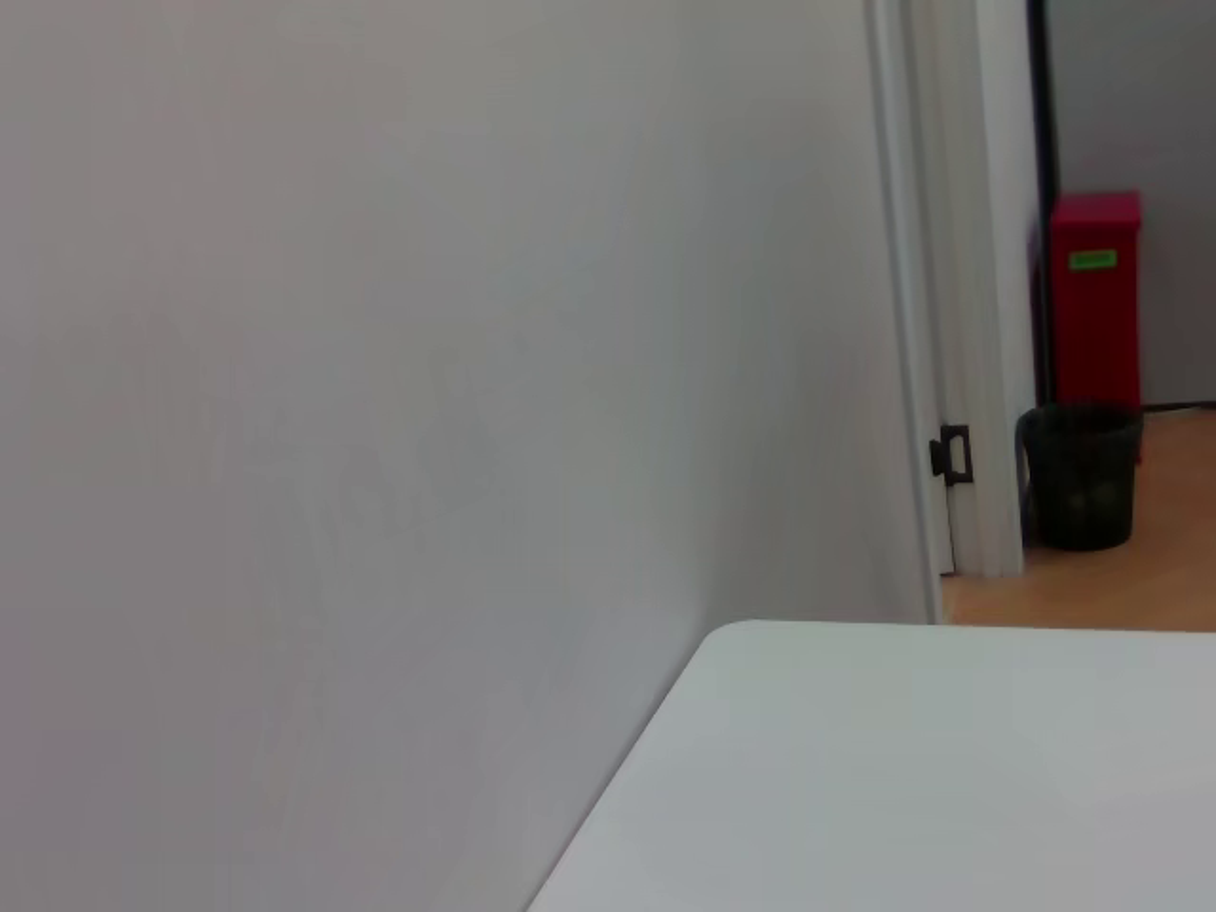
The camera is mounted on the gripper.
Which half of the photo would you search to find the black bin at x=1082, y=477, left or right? right
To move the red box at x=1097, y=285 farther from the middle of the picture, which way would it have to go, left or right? right
